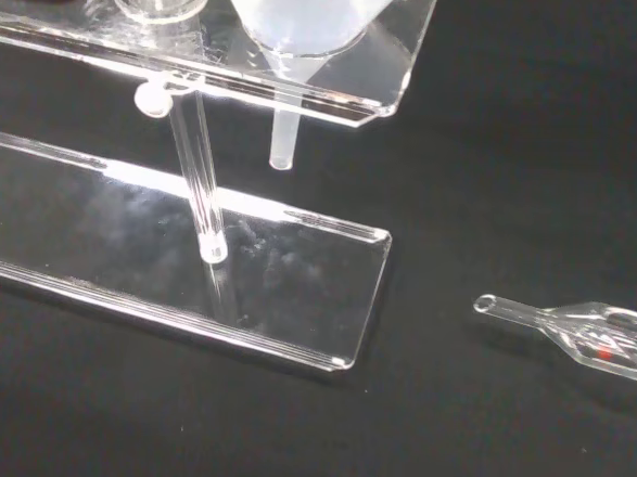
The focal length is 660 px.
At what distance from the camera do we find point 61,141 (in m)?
0.46

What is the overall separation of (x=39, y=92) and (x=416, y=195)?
280 mm

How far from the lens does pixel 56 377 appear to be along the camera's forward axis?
0.36 m

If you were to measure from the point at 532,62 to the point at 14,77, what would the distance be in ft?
1.27

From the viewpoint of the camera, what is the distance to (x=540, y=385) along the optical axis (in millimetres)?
364

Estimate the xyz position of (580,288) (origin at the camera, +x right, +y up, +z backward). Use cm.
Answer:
(15.6, -3.0, -39.9)

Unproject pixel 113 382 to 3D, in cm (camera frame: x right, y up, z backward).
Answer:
(-11.0, -7.8, -36.0)

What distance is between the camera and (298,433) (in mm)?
346

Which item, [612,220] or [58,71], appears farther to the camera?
[58,71]

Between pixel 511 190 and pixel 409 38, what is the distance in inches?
8.90

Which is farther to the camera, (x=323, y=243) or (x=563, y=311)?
(x=323, y=243)

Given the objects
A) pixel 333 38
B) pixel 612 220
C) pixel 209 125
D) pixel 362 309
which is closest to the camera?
pixel 333 38

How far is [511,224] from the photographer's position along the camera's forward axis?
16.71 inches

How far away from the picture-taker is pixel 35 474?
1.088ft

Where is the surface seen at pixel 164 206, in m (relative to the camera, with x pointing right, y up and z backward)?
(-0.099, 0.021, -0.426)

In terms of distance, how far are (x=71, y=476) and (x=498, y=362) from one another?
0.758 feet

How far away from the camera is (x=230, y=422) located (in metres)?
0.35

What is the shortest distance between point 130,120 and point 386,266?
0.692 feet

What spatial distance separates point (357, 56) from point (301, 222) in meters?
0.20

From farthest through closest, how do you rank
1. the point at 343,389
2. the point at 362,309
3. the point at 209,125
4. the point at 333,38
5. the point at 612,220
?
the point at 209,125
the point at 612,220
the point at 362,309
the point at 343,389
the point at 333,38

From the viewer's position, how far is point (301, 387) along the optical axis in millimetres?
360

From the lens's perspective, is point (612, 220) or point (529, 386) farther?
point (612, 220)

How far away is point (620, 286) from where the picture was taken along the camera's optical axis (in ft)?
1.31
